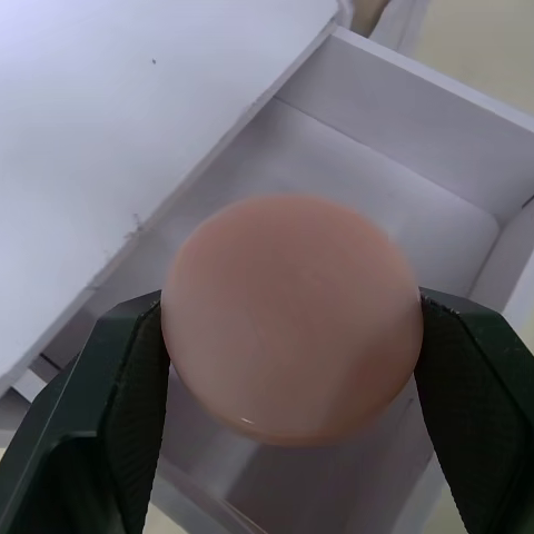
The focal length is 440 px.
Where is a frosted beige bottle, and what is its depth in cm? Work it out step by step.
Pixel: (292, 312)
Opposite edges: (193, 235), (389, 401)
Span in pixels = √((389 - 193)² + (401 - 235)²) = 257 px
Real span ≈ 4.9 cm
Distance = focal length × real span / span in pixels = 440 × 4.9 / 257 = 8.4 cm
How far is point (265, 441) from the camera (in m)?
0.076
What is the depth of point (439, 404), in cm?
7.8
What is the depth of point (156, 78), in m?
0.135
